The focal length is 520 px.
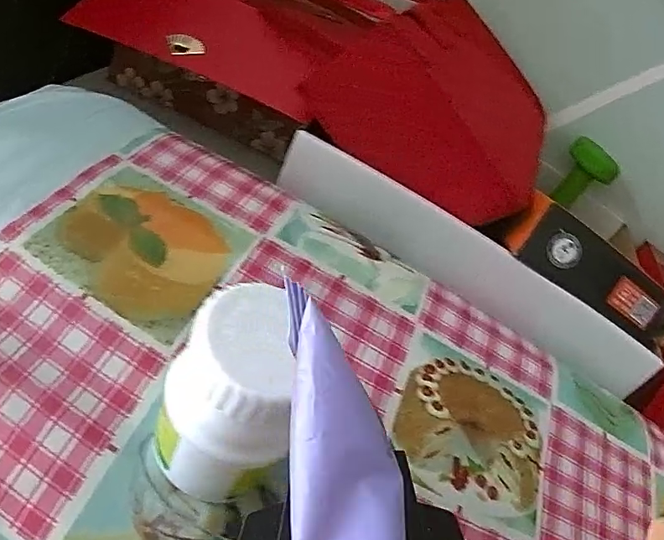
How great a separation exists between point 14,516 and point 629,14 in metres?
0.768

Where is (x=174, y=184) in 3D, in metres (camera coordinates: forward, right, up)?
(0.363, -0.115, 0.064)

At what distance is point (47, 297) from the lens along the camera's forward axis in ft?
0.840

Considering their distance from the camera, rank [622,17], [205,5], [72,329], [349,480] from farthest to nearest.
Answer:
1. [622,17]
2. [205,5]
3. [72,329]
4. [349,480]

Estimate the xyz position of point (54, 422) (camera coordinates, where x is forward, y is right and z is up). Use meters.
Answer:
(0.213, -0.134, -0.069)

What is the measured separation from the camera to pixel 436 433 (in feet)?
0.989

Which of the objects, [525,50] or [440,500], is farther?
[525,50]

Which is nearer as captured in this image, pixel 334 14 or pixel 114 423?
pixel 114 423

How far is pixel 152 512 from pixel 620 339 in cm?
41.8

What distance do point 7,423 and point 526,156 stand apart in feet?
1.556

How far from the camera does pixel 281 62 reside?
1.534 feet

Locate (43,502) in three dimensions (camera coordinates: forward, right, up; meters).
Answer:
(0.186, -0.130, -0.099)

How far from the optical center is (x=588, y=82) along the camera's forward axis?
0.595m

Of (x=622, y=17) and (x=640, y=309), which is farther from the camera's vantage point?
(x=622, y=17)

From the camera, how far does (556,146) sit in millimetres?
654

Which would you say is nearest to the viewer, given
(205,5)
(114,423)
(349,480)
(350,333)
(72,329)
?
(349,480)

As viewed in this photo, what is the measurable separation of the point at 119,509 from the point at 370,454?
16.8cm

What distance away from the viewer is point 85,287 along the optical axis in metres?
0.272

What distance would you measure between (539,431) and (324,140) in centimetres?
30.0

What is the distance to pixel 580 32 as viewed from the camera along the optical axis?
0.566 metres

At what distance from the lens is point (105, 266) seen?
288mm

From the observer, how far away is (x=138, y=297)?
284mm

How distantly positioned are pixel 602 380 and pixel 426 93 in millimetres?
313
